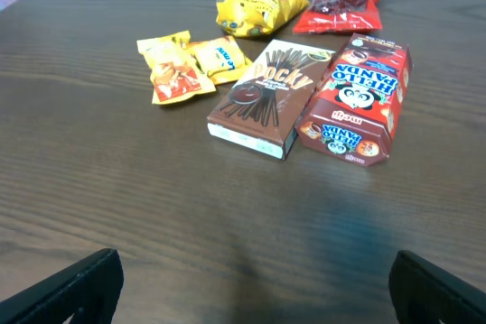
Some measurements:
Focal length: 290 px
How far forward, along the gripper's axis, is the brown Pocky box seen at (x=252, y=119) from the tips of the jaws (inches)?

Approximately 7 in.

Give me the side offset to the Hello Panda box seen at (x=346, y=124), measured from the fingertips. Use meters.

0.07 m to the right.

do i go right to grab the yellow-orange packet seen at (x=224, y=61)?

no

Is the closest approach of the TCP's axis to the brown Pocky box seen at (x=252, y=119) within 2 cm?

yes

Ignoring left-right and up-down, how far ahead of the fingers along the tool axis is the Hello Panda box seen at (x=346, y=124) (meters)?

About 0.15 m, forward only.

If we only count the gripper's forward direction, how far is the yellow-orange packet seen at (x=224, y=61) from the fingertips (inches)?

That'd be 11 in.

